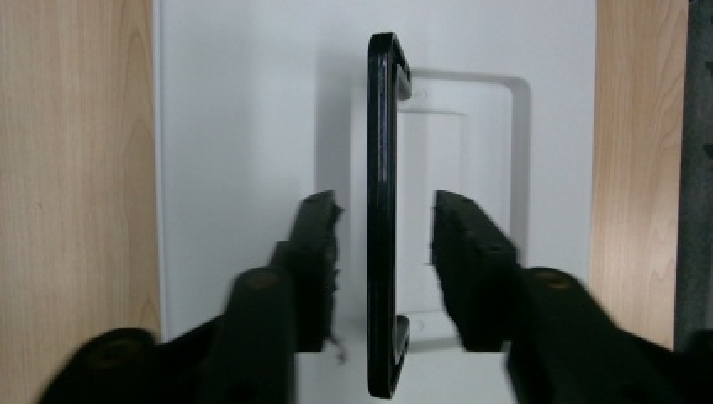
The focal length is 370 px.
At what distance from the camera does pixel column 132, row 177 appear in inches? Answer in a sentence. The image puts pixel column 132, row 177 at a depth of 9.9 inches.
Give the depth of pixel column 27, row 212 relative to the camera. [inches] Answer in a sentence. Pixel column 27, row 212 sits 9.5 inches from the camera.
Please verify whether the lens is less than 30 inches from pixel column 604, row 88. Yes
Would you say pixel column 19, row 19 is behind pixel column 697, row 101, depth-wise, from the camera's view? No
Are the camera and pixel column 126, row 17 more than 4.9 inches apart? Yes
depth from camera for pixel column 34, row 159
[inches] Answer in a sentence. In camera coordinates, pixel column 34, row 159 has a depth of 9.4 inches.
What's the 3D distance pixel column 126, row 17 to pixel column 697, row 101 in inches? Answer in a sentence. Pixel column 126, row 17 and pixel column 697, row 101 sit about 58.4 inches from each other.
